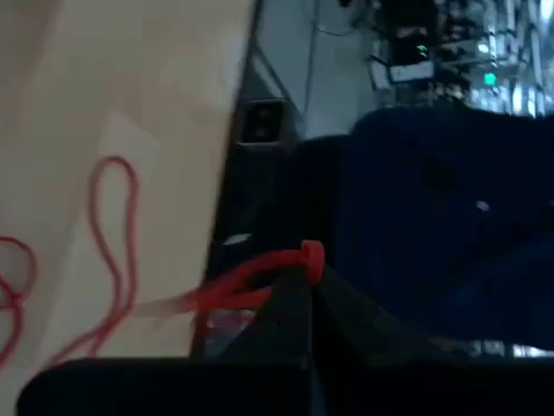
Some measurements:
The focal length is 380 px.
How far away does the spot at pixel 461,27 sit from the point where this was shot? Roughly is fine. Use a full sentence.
The distance from the camera to the spot at pixel 461,27 is 4507 mm.
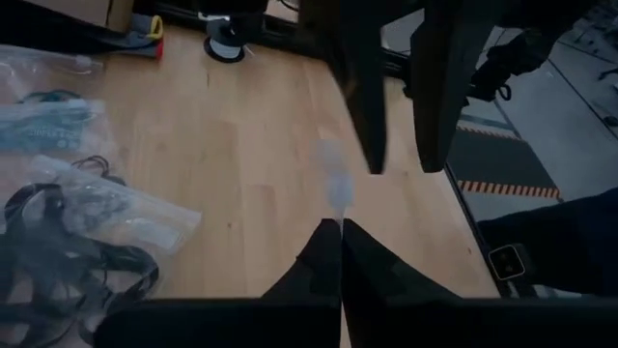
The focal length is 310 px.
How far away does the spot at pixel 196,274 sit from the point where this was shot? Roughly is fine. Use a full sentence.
The distance from the camera to the spot at pixel 196,274 is 318 mm.
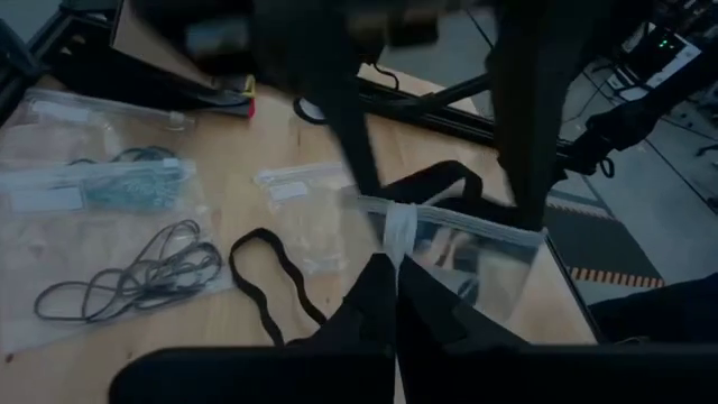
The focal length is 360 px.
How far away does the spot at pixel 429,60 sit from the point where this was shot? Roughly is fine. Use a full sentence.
The distance from the camera to the spot at pixel 429,60 is 2798 mm.
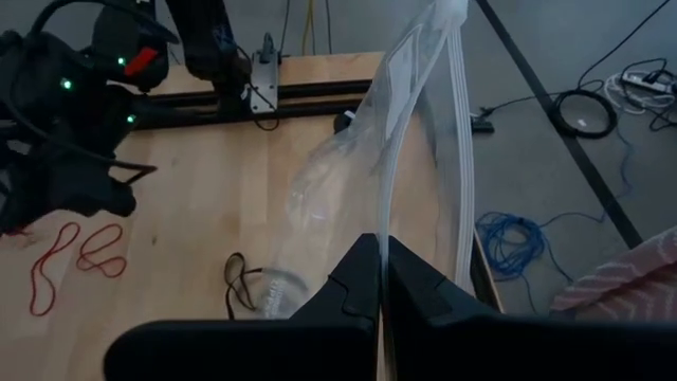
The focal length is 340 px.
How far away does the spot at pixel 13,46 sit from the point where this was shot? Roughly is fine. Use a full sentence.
The distance from the camera to the spot at pixel 13,46 is 319 mm.
